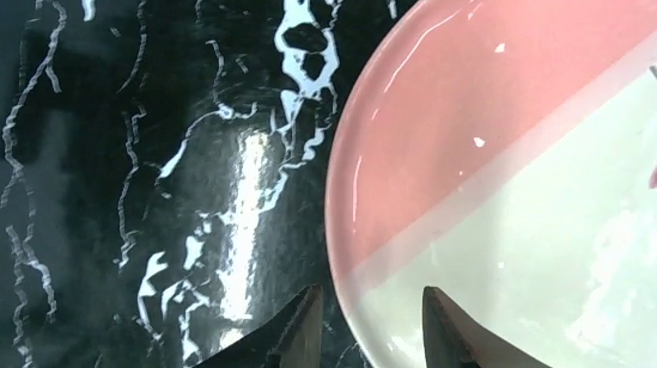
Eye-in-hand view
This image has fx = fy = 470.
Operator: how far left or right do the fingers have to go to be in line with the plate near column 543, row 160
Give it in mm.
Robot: Right by 65 mm
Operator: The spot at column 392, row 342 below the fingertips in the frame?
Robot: Yes
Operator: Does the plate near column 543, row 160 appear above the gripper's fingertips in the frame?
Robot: Yes
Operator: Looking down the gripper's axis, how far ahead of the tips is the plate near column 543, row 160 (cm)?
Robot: Roughly 5.5 cm
